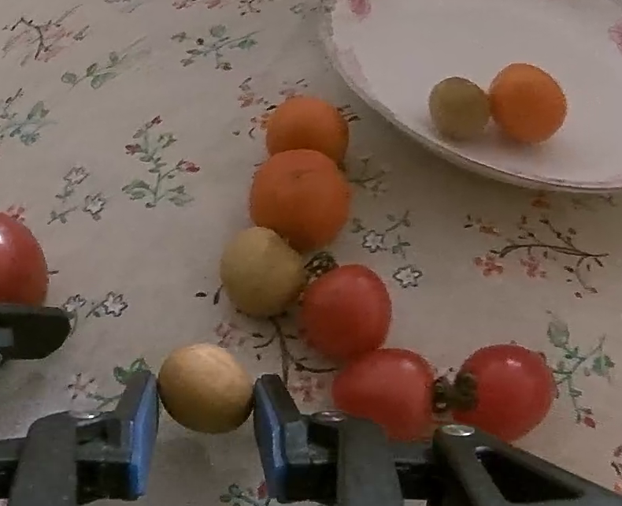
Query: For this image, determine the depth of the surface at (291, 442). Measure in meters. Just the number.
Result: 0.105
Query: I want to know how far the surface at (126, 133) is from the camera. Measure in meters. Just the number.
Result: 0.247
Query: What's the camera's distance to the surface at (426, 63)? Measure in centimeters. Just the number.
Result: 26.9
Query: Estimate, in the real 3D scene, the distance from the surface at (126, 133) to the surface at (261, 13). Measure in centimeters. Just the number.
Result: 11.2
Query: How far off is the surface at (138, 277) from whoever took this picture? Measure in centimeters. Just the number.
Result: 20.6
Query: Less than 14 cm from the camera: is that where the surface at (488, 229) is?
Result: No.
